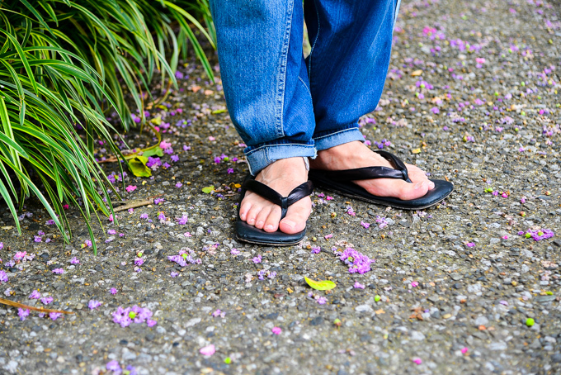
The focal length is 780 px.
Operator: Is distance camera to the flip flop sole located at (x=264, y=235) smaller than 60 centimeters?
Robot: no
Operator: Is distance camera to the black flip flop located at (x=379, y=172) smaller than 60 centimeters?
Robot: no
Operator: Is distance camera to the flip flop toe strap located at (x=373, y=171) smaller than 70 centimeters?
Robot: no
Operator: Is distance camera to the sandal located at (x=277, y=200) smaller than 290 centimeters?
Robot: yes
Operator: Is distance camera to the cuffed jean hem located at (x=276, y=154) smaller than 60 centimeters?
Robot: no
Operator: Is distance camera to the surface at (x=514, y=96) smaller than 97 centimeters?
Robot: no
